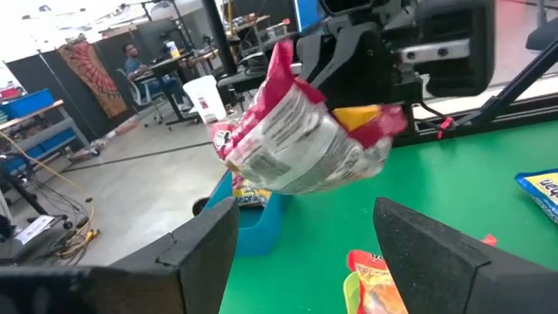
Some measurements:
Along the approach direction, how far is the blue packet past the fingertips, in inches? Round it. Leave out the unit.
9
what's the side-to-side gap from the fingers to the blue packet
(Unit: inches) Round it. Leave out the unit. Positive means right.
+13
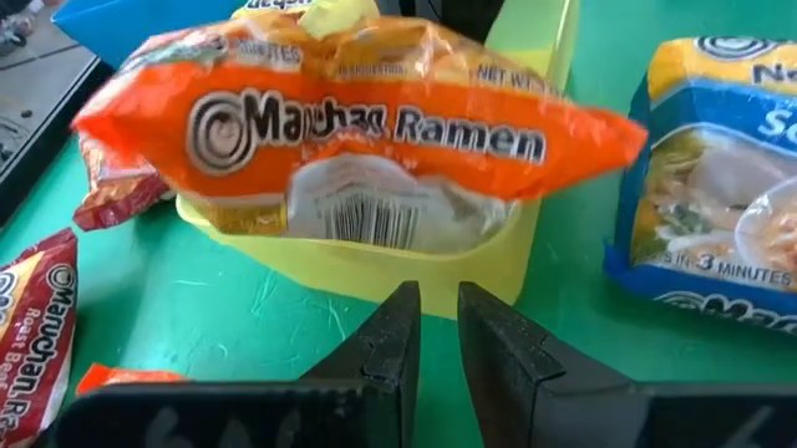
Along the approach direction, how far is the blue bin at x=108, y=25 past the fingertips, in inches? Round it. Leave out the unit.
11
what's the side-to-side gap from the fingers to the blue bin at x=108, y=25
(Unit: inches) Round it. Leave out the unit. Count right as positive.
-11
